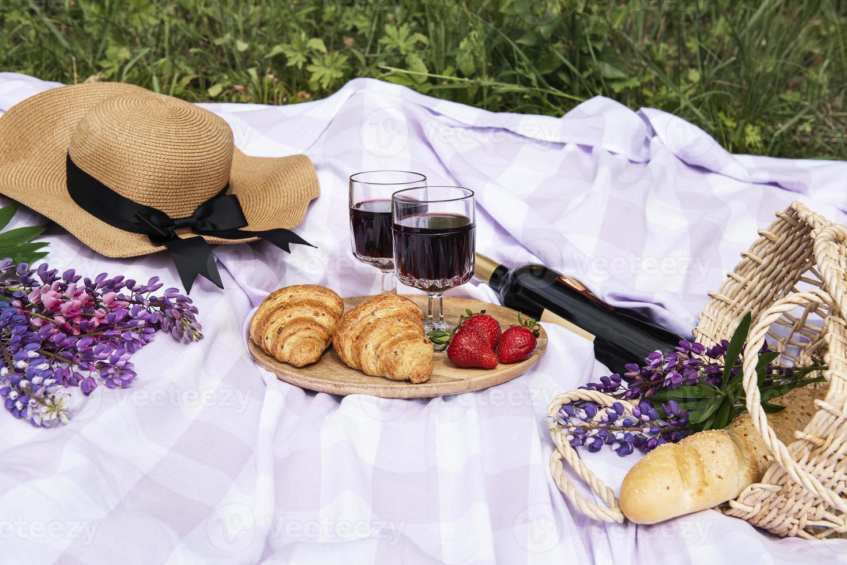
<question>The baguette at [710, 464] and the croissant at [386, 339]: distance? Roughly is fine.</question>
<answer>12 in.</answer>
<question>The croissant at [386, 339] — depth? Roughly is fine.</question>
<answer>39 in.</answer>
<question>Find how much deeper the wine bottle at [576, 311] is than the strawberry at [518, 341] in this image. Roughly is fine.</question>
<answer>7 in.</answer>
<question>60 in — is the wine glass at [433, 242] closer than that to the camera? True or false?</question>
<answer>True.</answer>
